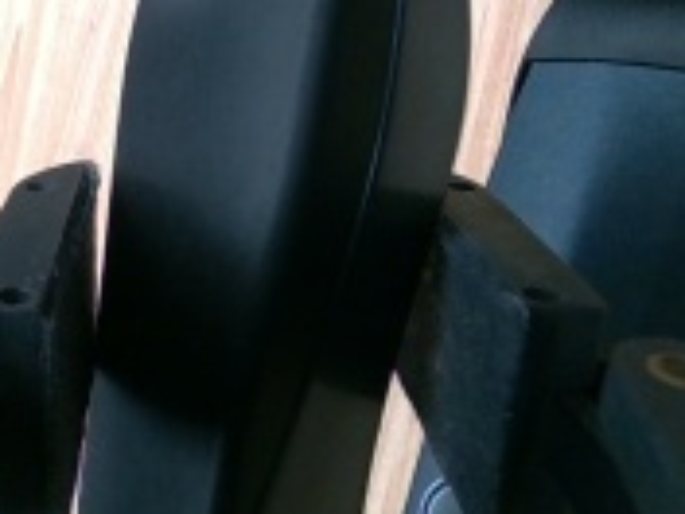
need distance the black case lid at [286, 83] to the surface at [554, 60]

0.101 m.

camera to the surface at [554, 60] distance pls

0.158 m.

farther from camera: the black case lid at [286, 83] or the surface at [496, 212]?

The surface at [496, 212].

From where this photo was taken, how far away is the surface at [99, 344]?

0.087 m.

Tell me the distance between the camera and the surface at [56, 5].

0.313 m.

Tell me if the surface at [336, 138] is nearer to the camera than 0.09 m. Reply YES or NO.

YES.

